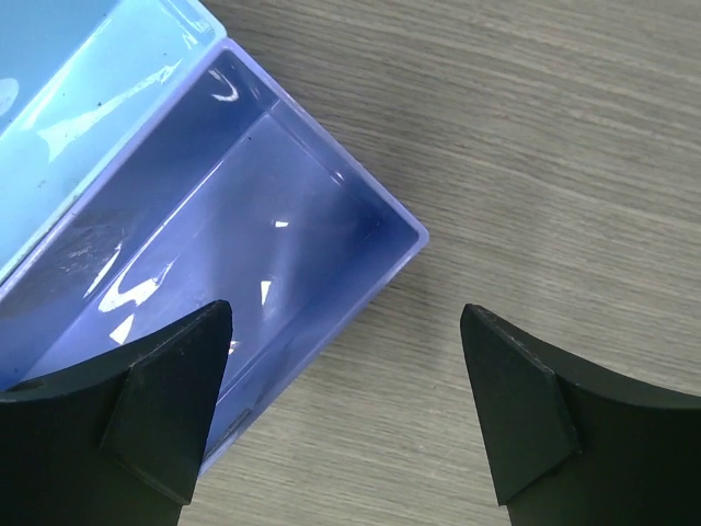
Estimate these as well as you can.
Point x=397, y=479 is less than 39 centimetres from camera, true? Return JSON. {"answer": true}
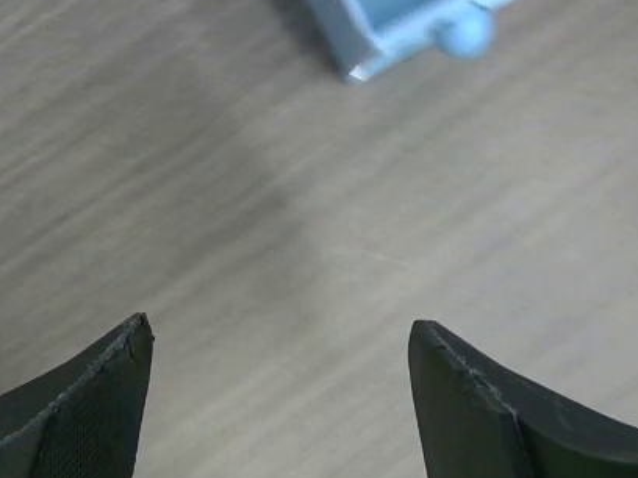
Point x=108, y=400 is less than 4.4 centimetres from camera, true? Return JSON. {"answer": false}
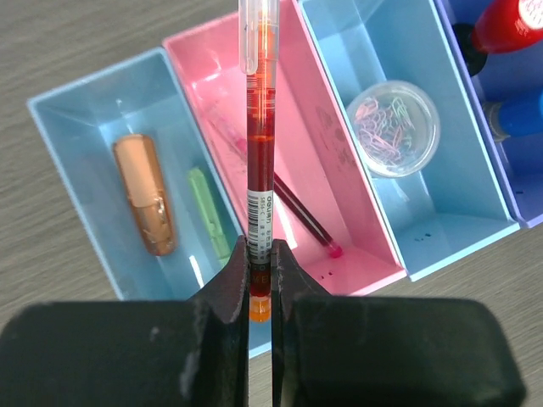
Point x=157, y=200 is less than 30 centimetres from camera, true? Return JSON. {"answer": true}
